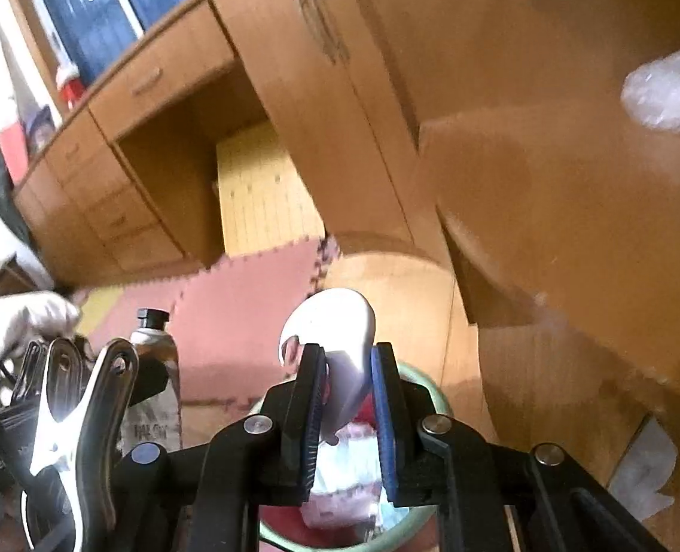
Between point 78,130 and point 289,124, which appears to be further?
point 78,130

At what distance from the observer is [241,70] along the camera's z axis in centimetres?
114.3

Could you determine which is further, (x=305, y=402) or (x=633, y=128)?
(x=633, y=128)

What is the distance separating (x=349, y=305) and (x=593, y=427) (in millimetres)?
411

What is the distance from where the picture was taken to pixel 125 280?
160.6cm

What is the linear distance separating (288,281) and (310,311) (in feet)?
2.99

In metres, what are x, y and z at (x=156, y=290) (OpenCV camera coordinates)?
(-0.780, 0.070, 1.434)

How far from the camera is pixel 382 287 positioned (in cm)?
90.6

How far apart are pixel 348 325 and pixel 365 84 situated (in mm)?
528

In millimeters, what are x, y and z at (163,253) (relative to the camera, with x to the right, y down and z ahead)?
(-691, -83, 1324)

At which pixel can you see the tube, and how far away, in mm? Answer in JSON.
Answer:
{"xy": [156, 339], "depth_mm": 183}

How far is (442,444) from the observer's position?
0.239ft

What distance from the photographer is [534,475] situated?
0.06 metres

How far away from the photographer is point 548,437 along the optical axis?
37.7 centimetres

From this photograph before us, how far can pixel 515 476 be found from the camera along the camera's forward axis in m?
0.07

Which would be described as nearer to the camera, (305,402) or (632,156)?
(305,402)

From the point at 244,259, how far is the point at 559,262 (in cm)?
121.2

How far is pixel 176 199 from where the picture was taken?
1.22m
